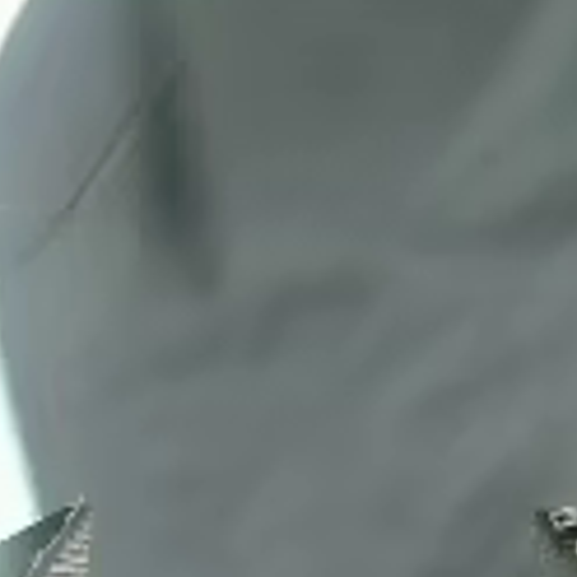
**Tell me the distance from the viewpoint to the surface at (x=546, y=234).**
261 millimeters

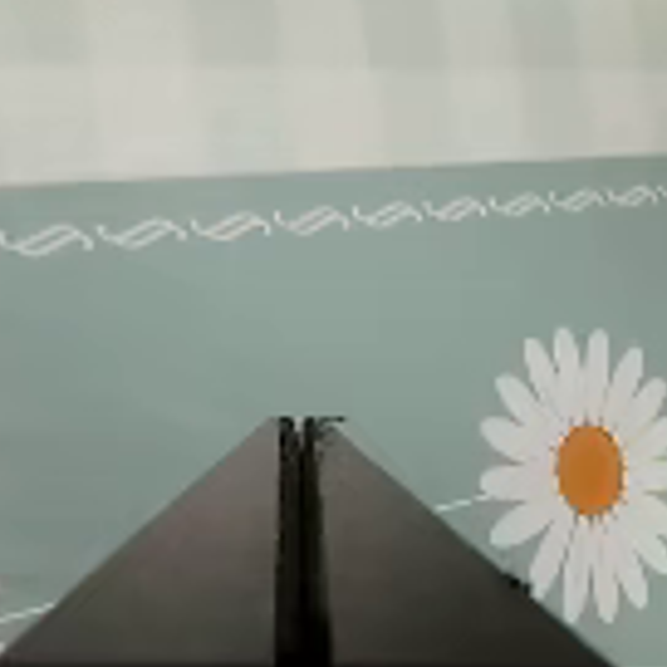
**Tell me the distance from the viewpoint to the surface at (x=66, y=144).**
384 millimeters

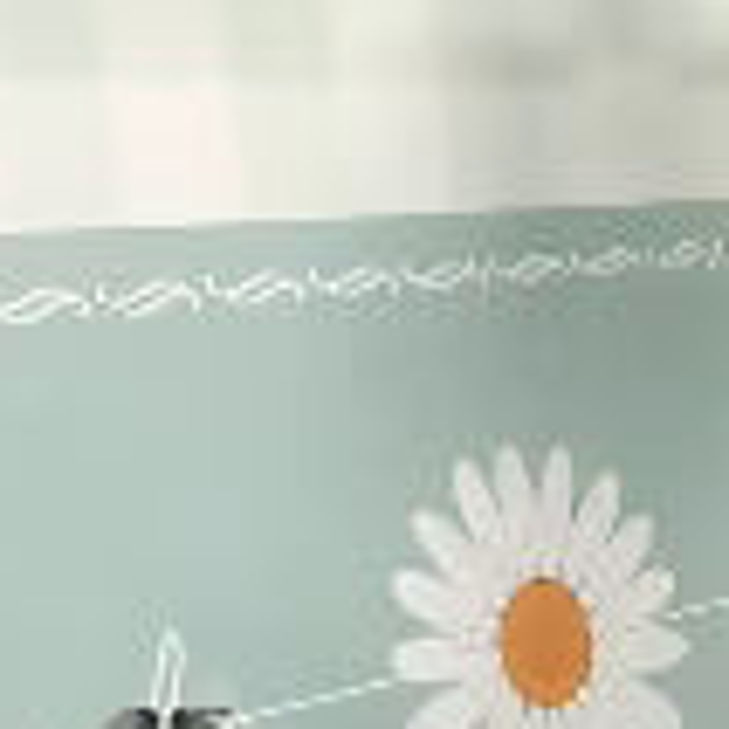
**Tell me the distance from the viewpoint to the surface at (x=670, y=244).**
555 millimeters

